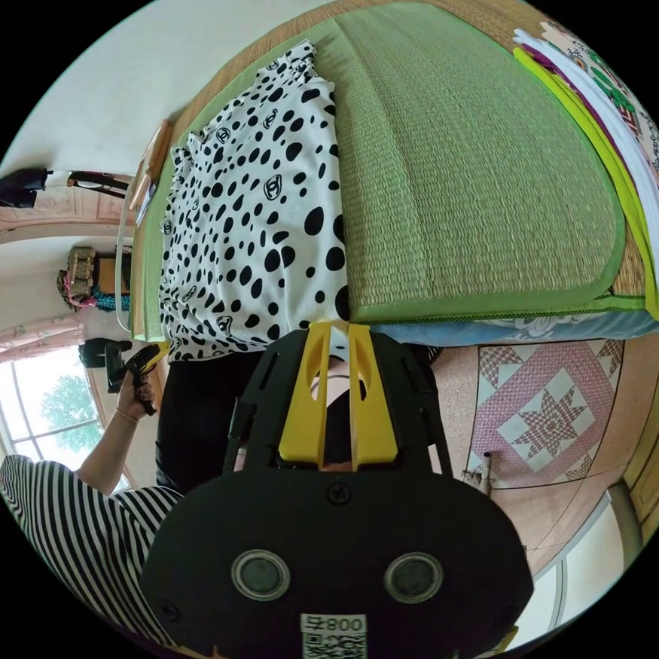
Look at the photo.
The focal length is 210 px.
Of pixel (228, 345) and pixel (242, 263), nearest the camera position is pixel (242, 263).
Seen from the camera, pixel (493, 438) lies at a depth of 21.5 inches.
Pixel (354, 153) has a depth from the camera of 6.9 inches.
